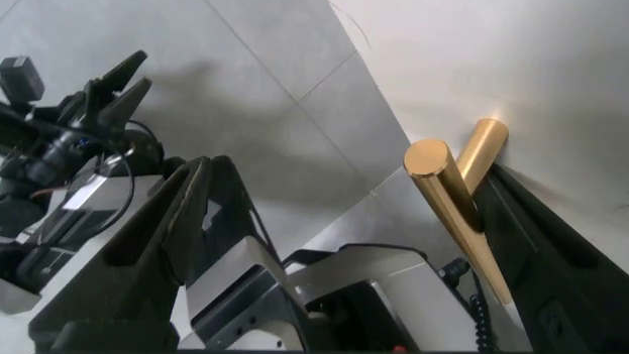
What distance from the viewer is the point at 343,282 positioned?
623mm

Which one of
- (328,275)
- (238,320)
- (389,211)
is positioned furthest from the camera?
(389,211)

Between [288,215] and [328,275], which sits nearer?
[328,275]

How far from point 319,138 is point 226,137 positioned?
0.676 ft

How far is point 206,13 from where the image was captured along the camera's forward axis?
52.4 cm

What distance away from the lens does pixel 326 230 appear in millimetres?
1035

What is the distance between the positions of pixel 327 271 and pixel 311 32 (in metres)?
0.453

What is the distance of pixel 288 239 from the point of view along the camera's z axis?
101.3 centimetres

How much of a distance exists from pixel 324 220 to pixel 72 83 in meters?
0.682

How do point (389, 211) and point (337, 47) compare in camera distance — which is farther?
point (389, 211)

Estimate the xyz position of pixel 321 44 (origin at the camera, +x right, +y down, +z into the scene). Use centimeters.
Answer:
(1.4, -24.2, 60.7)

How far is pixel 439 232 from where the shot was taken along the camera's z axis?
31.70 inches

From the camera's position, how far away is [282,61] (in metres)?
0.611

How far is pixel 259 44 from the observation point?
579 millimetres

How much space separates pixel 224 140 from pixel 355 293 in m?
0.408

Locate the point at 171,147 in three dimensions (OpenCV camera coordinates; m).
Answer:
(-0.295, -0.061, 0.687)

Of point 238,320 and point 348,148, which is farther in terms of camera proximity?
point 348,148

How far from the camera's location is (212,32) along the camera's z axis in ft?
1.800

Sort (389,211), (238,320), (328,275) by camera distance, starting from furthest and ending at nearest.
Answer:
(389,211)
(328,275)
(238,320)

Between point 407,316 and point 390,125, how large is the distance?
0.428m

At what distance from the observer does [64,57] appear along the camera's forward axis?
0.520 m

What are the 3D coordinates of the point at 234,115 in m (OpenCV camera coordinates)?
(-0.161, -0.125, 0.675)

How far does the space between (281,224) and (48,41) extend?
25.44 inches
